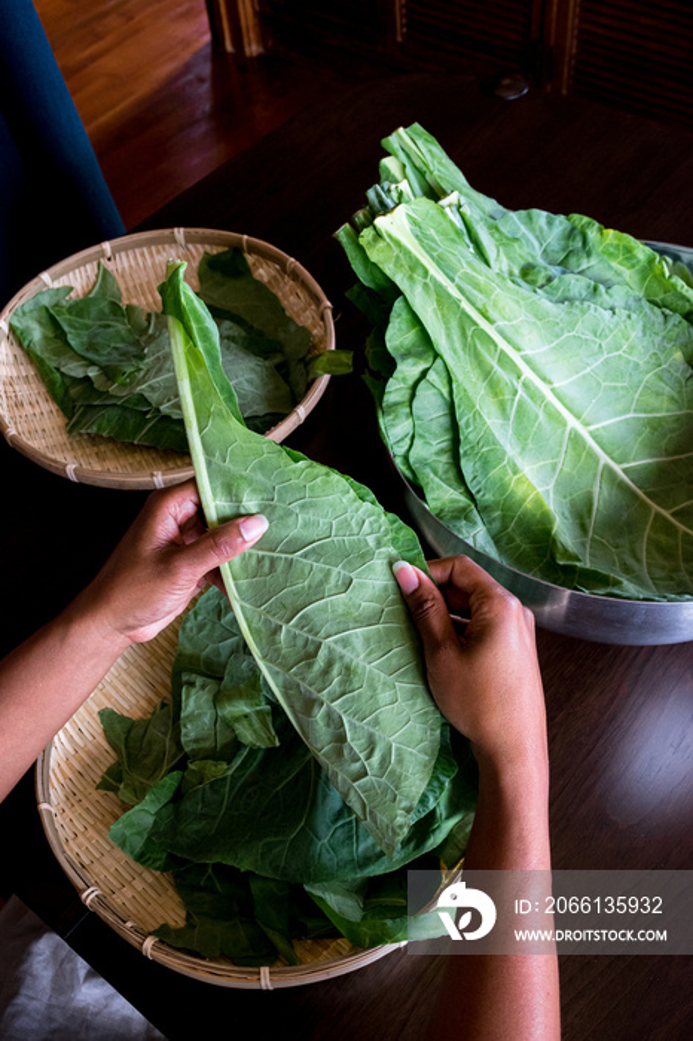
Give me a length estimate for the collard green leaf located at (314, 592).
A) 44.4 inches B) 80.3 inches C) 24.5 inches D) 13.6 inches
Answer: D) 13.6 inches
depth of the bamboo basket located at (113, 867)
A) 14.4 inches B) 29.8 inches
Answer: B) 29.8 inches
